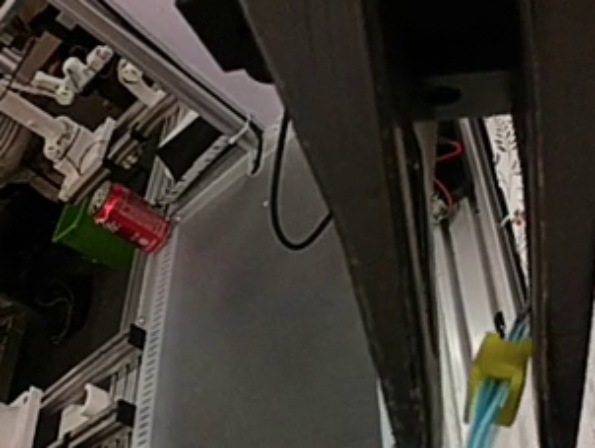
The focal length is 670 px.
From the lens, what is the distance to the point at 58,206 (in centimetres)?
397.8

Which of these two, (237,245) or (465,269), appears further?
(237,245)

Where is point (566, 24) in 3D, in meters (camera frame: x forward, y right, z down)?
(0.081, 0.034, -0.027)

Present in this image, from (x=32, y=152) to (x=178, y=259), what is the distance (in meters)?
3.055

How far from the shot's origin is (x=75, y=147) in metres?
1.400

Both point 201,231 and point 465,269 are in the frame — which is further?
point 201,231

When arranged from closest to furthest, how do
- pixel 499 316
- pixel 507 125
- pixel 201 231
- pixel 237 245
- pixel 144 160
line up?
pixel 499 316
pixel 507 125
pixel 237 245
pixel 201 231
pixel 144 160

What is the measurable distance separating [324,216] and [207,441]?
255 millimetres

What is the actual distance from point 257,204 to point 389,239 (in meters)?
0.742

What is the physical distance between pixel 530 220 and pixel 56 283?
383.7 centimetres

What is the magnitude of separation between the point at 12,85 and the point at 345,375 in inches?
28.72

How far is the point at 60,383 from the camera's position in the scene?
98.0 centimetres

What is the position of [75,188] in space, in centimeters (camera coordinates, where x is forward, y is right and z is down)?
(141.6, -48.3, -8.1)

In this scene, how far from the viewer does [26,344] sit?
373.9 centimetres

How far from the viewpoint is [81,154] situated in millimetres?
1403

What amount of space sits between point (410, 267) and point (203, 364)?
26.35 inches

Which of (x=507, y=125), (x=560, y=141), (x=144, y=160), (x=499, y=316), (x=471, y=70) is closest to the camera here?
(x=560, y=141)

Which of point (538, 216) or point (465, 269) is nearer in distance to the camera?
point (538, 216)

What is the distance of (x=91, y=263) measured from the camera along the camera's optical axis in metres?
3.576

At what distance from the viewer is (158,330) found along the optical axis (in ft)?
2.783

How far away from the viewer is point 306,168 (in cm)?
77.8

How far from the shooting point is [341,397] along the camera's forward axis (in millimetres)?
542

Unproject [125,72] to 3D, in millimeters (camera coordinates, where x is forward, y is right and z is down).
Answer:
(1271, -340, -295)
